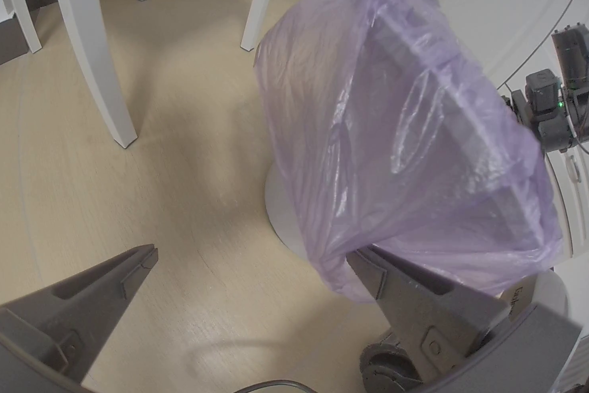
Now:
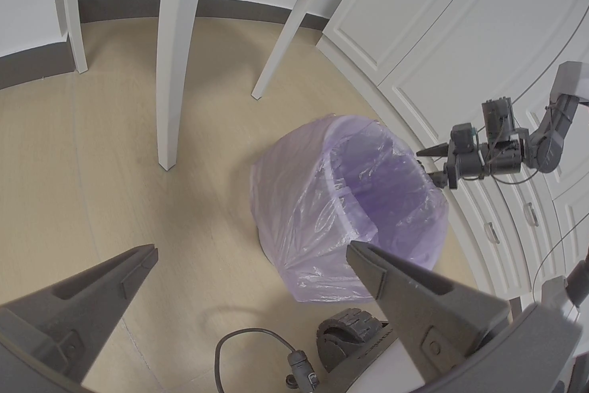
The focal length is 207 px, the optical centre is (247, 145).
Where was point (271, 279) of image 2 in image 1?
[292, 291]
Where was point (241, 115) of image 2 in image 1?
[228, 69]
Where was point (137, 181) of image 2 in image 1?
[85, 168]
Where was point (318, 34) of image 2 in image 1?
out of view
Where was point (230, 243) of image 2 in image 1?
[223, 245]
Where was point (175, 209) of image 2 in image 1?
[137, 202]
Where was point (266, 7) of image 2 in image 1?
out of view
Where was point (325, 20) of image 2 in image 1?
out of view
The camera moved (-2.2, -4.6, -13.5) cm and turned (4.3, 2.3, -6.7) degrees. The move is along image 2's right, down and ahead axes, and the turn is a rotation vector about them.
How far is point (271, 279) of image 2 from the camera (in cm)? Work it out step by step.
Match in image 1: (292, 291)
Lens distortion: too large to triangulate
Estimated depth ≈ 34.0 cm
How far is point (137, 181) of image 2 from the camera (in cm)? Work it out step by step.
Match in image 1: (85, 168)
Lens distortion: too large to triangulate
Estimated depth ≈ 35.5 cm
